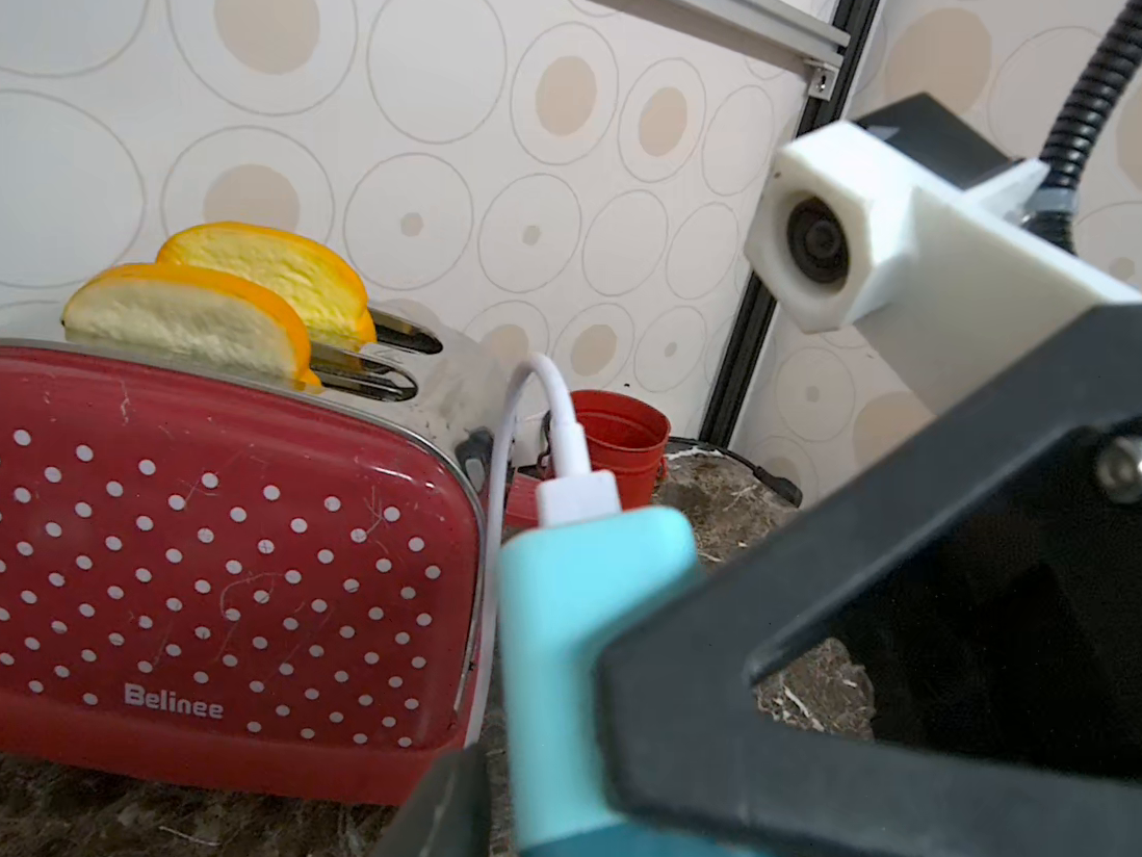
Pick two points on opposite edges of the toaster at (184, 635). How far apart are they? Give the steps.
Physical size ~ 18.7 cm
Endpoints: (176, 782), (200, 367)
Size in pixels = sqrt((200 - 176)**2 + (782 - 367)**2) = 416 px
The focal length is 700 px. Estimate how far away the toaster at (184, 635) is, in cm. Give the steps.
Distance from the camera = focal length * physical size / size in pixels = 700 * 18.7 / 416 = 31.5 cm
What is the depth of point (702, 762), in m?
0.07
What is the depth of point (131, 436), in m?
0.28
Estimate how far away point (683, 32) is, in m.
0.61
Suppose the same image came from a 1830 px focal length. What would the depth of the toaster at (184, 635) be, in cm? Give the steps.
Distance from the camera = focal length * physical size / size in pixels = 1830 * 18.7 / 416 = 82.3 cm
